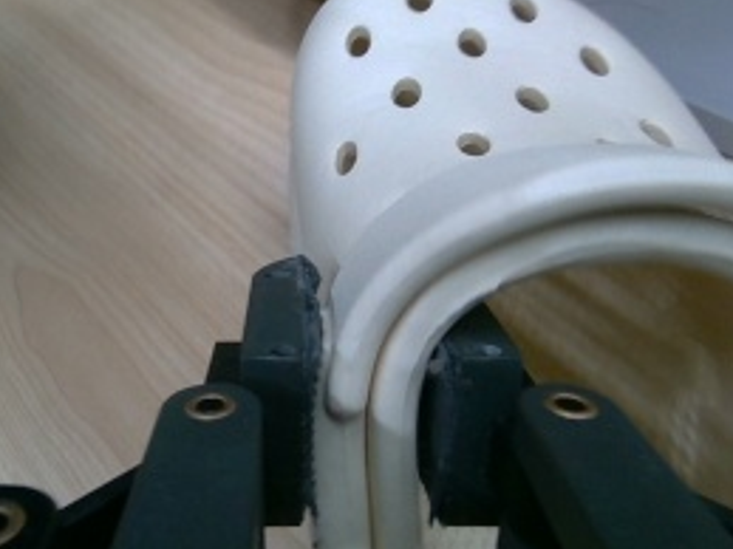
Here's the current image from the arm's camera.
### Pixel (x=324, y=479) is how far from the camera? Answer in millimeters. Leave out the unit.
80

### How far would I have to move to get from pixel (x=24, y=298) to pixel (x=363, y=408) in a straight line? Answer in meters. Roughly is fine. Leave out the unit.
0.17

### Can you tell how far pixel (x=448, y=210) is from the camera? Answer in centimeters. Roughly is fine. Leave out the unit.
8

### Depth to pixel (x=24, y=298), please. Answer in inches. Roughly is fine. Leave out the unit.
8

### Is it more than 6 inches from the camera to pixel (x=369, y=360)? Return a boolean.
False

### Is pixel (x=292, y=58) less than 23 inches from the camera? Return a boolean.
True

